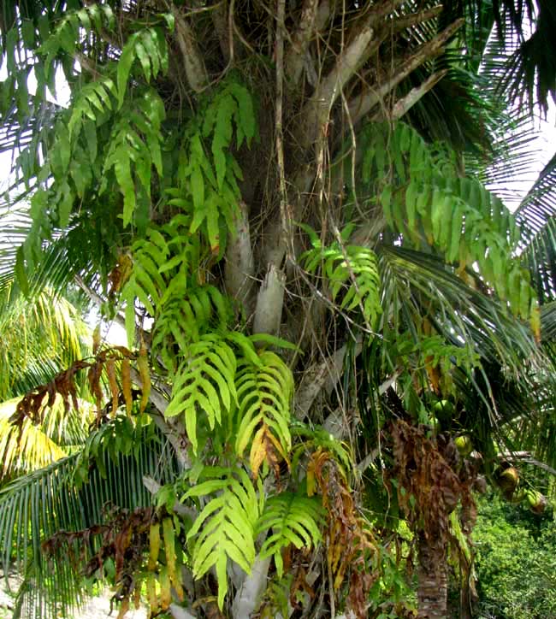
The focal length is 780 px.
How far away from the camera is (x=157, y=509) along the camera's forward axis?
2.75 meters

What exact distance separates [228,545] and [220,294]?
0.83m

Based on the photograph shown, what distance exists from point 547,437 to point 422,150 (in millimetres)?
3413

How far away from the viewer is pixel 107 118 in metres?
2.54

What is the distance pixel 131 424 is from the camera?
3275mm

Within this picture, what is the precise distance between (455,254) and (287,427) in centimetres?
80

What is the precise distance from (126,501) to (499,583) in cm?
915

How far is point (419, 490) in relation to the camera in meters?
2.97

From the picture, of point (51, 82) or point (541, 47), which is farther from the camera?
point (541, 47)

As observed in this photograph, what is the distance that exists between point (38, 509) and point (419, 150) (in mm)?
2695

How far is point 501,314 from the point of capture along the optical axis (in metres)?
3.06

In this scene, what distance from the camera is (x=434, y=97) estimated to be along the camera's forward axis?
155 inches

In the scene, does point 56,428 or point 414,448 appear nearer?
point 414,448

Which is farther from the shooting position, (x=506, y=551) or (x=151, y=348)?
(x=506, y=551)

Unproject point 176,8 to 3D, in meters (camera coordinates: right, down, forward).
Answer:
(-0.35, -1.05, 2.71)

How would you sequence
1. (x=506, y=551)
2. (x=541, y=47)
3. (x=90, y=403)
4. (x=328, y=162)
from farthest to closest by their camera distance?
(x=506, y=551)
(x=90, y=403)
(x=541, y=47)
(x=328, y=162)

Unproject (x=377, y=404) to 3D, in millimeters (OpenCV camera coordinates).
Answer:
(414, 396, 3229)

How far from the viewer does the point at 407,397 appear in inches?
129

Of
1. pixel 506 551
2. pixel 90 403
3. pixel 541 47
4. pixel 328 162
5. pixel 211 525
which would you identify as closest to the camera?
pixel 211 525

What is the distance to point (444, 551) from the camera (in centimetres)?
319

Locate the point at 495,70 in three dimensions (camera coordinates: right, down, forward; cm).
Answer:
(161, -177, 575)

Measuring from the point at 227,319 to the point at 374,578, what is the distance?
3.44 ft

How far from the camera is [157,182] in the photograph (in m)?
3.00
